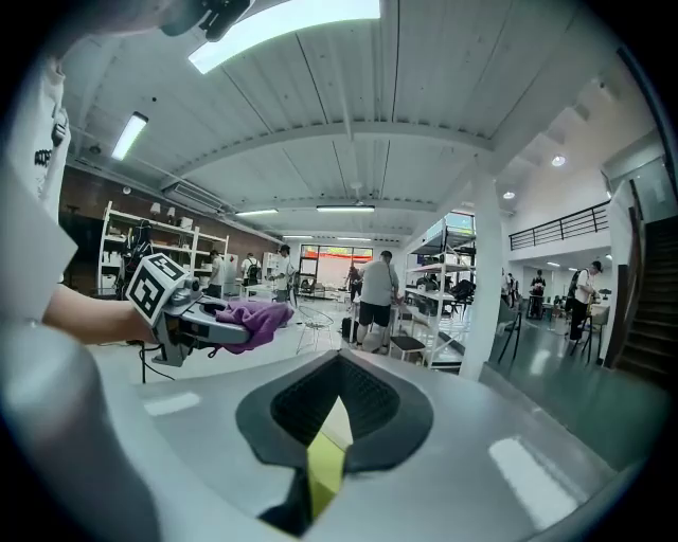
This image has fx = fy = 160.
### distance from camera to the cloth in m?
0.21 m

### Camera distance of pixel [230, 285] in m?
3.93 m

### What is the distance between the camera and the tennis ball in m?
There isn't a tennis ball in this view.

